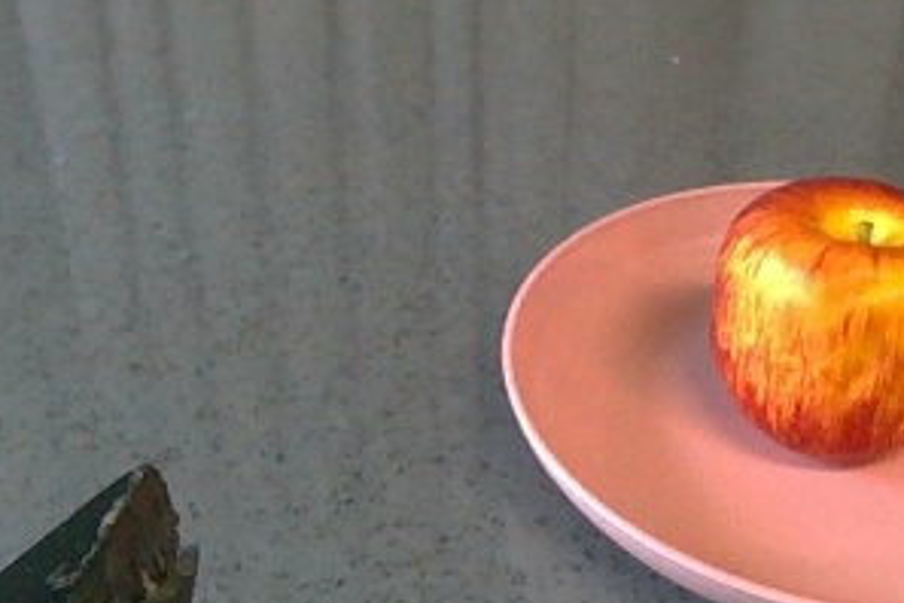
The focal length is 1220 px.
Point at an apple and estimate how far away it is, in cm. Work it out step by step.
Position in the image: (850, 278)
Opposite edges: (828, 458), (862, 180)
Apparent size = √((862 - 828)² + (458 - 180)²) = 280 px
Actual size ≈ 7.4 cm
Depth = focal length × actual size / apparent size = 1220 × 7.4 / 280 = 32.2 cm
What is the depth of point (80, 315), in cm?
39.1
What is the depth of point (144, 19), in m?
0.629
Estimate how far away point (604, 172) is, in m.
0.486
